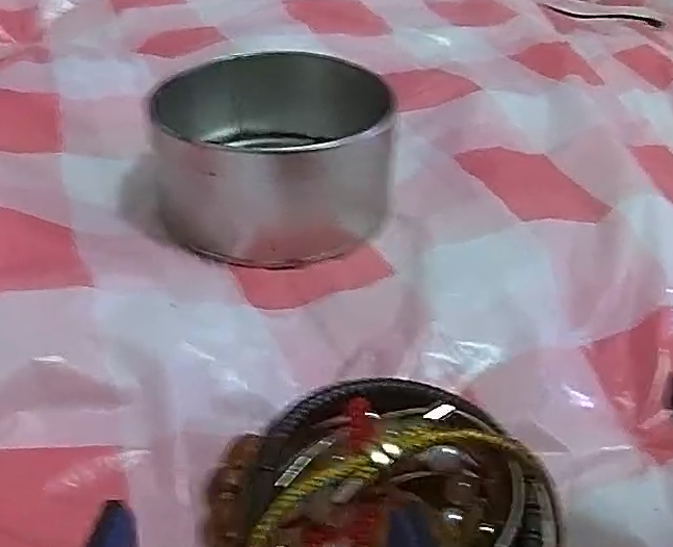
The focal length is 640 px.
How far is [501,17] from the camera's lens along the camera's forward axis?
0.452m

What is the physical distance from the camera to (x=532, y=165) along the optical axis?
0.290 metres

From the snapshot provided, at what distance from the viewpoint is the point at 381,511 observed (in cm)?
13.3

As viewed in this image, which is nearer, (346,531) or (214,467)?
(346,531)

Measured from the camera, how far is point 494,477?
14.2cm

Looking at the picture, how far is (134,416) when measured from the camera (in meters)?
0.164

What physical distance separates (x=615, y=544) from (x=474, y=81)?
0.906 ft

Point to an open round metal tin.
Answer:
(273, 168)

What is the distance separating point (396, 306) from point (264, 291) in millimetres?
47

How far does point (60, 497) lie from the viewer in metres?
0.141

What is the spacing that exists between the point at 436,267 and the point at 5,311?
0.146m

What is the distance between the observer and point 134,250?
231mm

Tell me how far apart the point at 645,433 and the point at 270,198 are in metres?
0.151

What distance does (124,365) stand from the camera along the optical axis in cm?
17.2

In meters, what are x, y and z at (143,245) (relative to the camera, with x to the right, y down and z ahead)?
(-0.072, -0.011, 0.234)

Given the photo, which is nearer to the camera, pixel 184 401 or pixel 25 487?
pixel 25 487

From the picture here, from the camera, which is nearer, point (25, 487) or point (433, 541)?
point (433, 541)

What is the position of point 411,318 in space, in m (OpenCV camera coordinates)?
(0.025, 0.015, 0.212)
